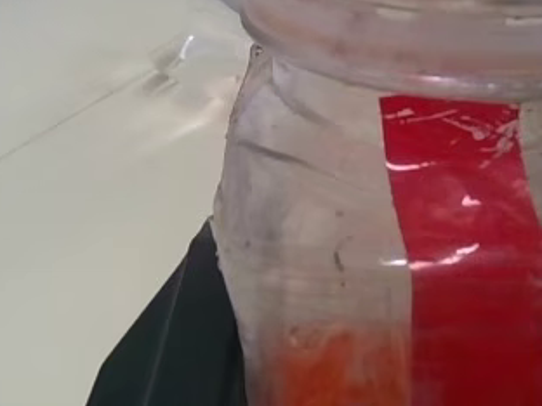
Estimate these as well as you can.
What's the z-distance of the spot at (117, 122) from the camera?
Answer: About 14.8 inches
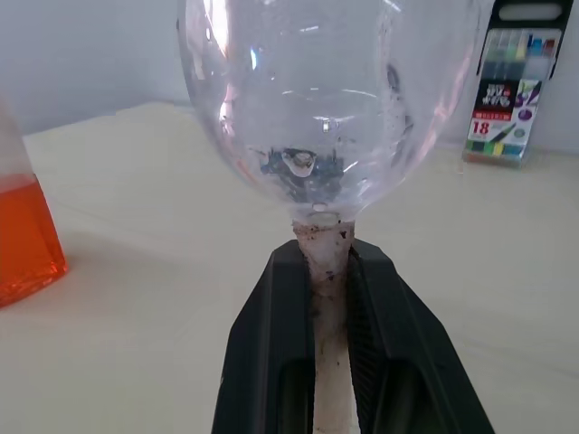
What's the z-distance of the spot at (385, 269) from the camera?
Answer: About 3.0 inches
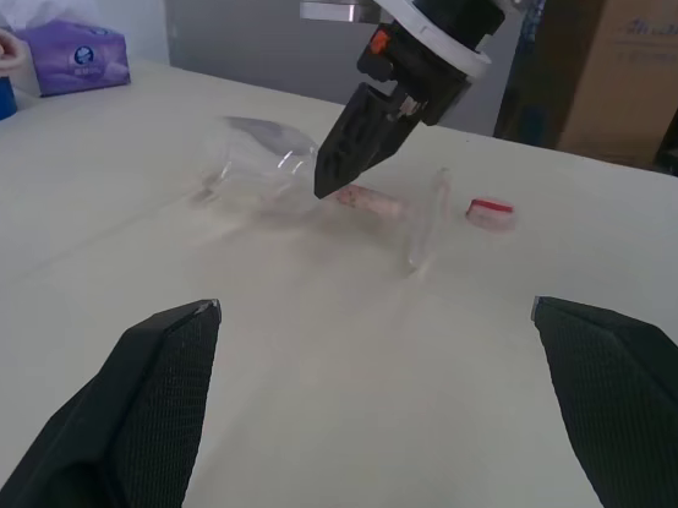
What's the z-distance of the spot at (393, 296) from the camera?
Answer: About 11.7 inches
